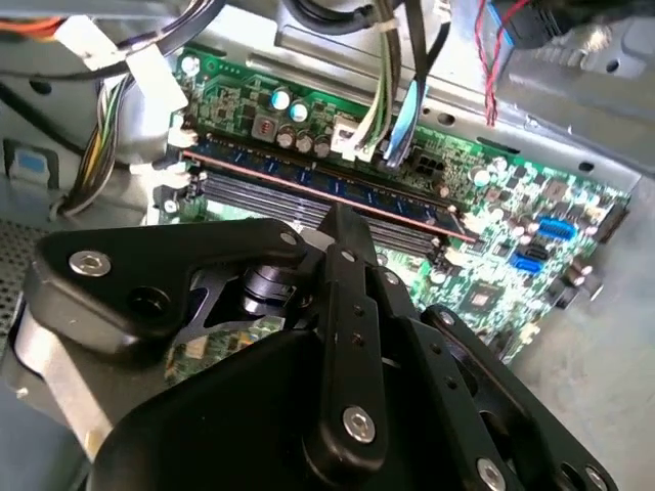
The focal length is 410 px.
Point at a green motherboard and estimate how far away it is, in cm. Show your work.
Pixel: (537, 219)
Opposite edges: (183, 53), (583, 288)
Apparent span = √((583 - 183)² + (288 - 53)²) = 464 px
Physical span ≈ 25.0 cm
Distance from the camera = focal length · physical span / apparent span = 410 · 25.0 / 464 = 22.1 cm
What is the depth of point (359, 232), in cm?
14.8
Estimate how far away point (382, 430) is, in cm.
6.4
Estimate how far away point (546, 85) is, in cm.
16.1
